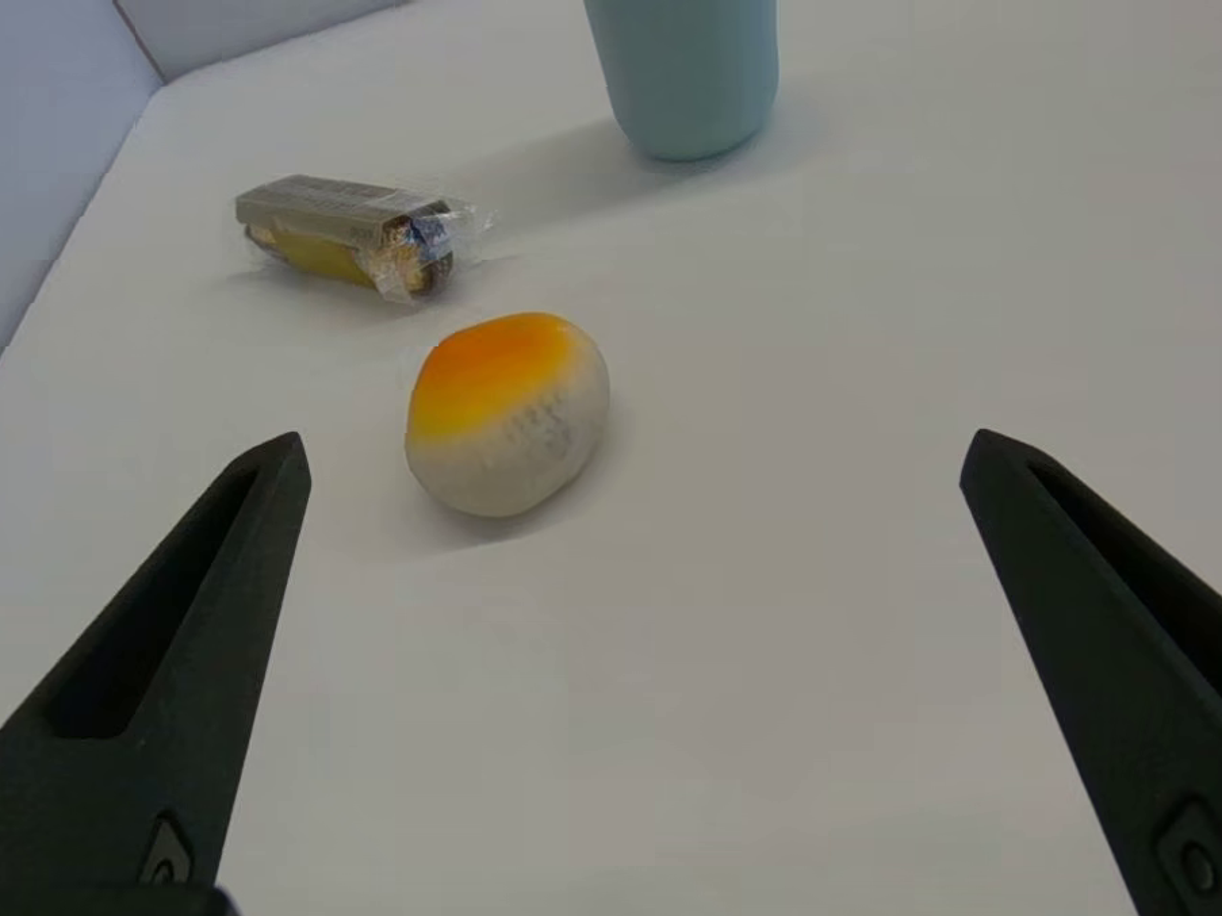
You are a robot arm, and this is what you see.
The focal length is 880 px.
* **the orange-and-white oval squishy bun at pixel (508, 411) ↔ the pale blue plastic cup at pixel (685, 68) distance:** 17cm
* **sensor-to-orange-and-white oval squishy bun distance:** 24cm
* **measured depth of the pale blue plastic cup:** 32cm
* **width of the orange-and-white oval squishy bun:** 6cm
